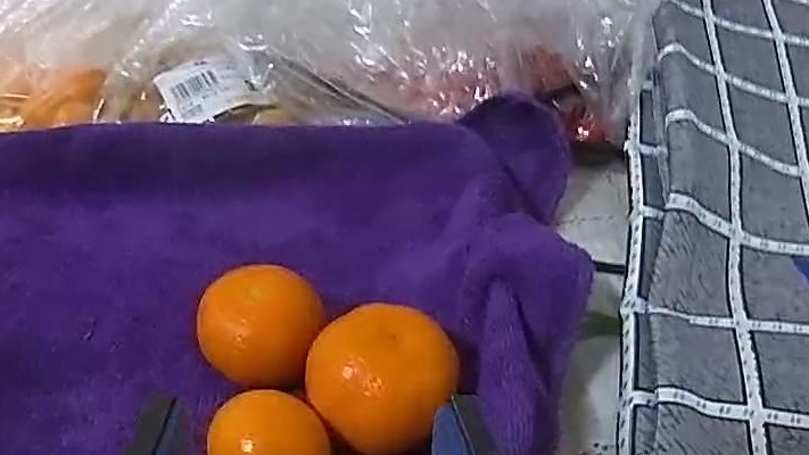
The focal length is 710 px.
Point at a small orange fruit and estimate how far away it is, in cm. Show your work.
Position in the image: (262, 320)
Opposite edges: (233, 382), (281, 266)
Apparent span = √((281 - 233)² + (382 - 266)²) = 126 px
Real span ≈ 3.8 cm
Distance = focal length · real span / apparent span = 710 · 3.8 / 126 = 21.4 cm
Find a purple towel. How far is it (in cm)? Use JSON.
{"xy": [66, 257], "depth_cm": 28.2}
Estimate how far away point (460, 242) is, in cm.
22.3
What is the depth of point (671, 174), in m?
0.23
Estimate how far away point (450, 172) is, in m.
0.27
